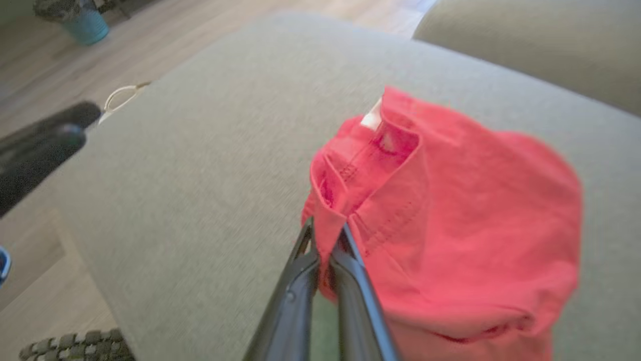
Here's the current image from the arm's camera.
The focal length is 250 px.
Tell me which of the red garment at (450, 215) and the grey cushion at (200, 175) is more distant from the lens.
the grey cushion
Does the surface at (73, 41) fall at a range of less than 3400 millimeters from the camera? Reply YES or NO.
YES
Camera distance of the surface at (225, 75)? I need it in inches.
13.5 inches
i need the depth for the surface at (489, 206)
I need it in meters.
0.168 meters
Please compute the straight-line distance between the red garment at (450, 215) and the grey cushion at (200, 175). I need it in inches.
9.4 inches
